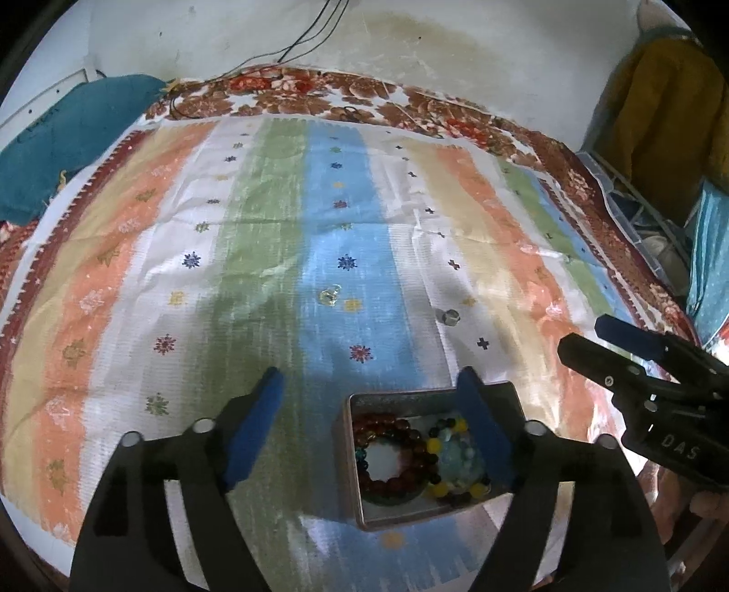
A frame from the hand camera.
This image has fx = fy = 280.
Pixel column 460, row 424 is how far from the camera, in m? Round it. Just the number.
0.23
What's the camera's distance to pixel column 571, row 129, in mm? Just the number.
847
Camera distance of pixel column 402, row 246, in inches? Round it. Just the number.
14
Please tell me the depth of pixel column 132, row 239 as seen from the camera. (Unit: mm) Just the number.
265
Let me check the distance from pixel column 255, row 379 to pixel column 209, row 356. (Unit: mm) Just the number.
49
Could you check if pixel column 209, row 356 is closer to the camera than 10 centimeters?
Nope
